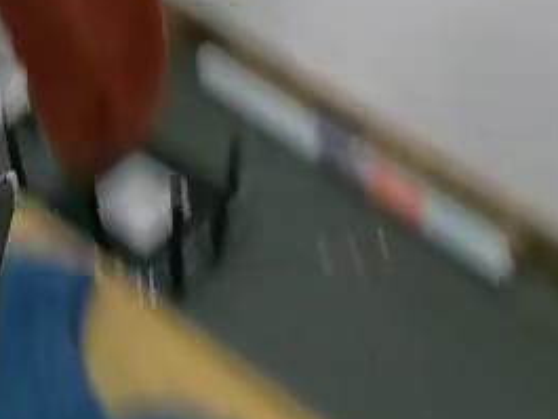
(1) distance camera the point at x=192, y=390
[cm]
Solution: 31.6 centimetres
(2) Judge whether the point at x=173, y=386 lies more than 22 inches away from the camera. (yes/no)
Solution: no
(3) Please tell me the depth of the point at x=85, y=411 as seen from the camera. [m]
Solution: 0.305 metres
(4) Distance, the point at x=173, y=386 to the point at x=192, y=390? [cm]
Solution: 0.7 centimetres
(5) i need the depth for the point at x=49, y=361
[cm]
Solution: 31.5 centimetres
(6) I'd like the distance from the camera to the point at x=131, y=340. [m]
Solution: 0.329 metres
